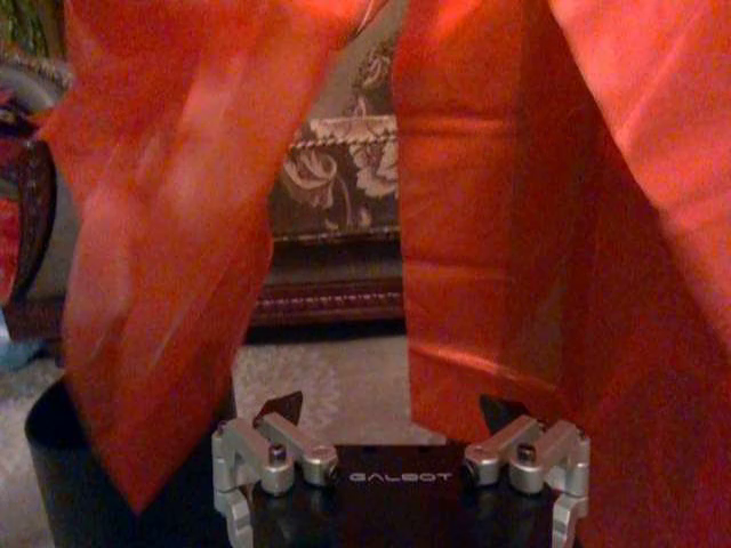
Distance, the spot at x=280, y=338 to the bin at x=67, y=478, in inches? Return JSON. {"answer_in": 29.9}
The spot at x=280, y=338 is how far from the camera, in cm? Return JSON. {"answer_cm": 112.8}
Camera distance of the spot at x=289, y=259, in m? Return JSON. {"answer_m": 1.003}
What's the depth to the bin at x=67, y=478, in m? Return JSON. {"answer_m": 0.369}
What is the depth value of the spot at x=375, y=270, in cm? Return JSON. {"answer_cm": 101.9}
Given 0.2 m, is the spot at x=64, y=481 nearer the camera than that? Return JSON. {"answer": false}
